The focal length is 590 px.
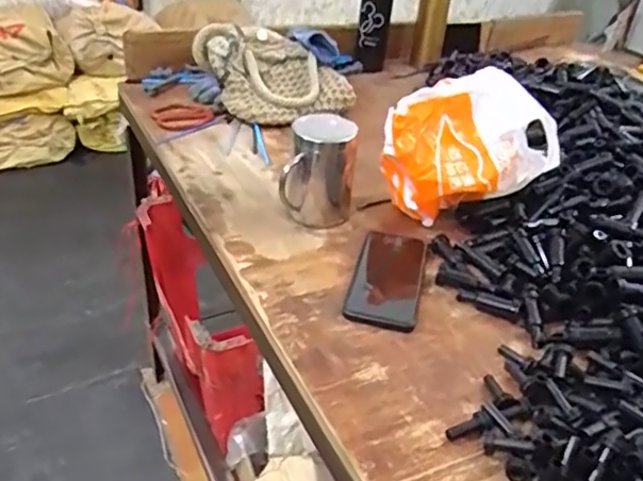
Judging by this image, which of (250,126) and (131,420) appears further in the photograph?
(131,420)

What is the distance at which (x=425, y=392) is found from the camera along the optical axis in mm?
530

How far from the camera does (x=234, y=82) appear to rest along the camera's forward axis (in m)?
0.963

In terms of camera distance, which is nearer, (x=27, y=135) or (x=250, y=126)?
(x=250, y=126)

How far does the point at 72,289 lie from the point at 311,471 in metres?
0.987

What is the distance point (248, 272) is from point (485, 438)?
0.965ft

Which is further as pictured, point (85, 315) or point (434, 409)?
point (85, 315)

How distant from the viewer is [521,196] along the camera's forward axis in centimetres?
75.8

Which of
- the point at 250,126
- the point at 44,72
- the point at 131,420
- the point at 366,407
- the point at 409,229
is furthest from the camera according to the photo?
the point at 44,72

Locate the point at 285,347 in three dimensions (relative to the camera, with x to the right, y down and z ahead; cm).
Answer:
(-3.4, 10.1, 56.0)

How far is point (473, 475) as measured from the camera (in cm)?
46.2

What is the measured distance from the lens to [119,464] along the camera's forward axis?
1266 millimetres

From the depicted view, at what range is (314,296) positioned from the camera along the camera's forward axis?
2.047 ft

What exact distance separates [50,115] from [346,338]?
190.4cm

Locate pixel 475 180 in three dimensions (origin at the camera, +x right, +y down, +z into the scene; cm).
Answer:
(17.6, -6.9, 67.9)

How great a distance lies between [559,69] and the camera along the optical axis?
1.019 meters

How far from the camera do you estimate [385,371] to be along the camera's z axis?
0.545 metres

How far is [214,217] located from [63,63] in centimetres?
161.5

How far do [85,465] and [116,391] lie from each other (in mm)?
184

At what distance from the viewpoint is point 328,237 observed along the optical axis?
71.7cm

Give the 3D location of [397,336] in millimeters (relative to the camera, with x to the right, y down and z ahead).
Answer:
(75, 95, 585)

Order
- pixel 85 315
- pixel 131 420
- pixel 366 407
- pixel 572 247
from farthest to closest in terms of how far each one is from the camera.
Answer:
pixel 85 315, pixel 131 420, pixel 572 247, pixel 366 407

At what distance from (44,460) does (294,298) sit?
934mm
